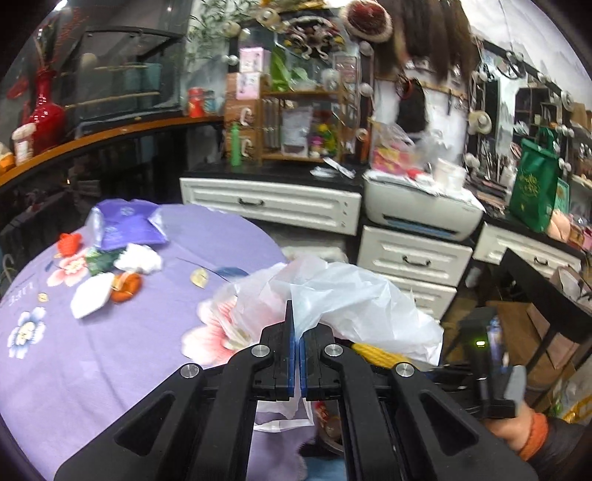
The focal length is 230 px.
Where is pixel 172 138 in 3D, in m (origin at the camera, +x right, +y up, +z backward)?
(-0.809, 0.709, -1.191)

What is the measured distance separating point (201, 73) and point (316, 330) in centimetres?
153.2

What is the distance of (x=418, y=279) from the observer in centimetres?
76.5

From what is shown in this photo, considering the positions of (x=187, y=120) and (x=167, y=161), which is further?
(x=167, y=161)

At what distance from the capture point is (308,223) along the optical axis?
2.642 feet

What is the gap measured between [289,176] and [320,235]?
259 mm

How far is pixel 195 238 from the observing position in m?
0.428

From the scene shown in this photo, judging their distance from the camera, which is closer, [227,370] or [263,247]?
[227,370]

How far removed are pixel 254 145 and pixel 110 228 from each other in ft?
2.739

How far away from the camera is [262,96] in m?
0.776

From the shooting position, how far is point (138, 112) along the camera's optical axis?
2.139ft

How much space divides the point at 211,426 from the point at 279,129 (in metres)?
1.143

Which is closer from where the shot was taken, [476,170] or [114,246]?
[114,246]

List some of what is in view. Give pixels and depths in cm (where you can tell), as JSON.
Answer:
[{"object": "scattered litter", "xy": [94, 295]}, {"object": "white plastic bag", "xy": [355, 296], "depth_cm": 12.1}]

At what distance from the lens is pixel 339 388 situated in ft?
0.212

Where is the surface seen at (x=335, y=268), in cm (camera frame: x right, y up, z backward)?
(2.4, -1.3, -14.1)

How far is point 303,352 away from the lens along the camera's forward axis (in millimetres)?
83

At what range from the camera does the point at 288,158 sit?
883 millimetres
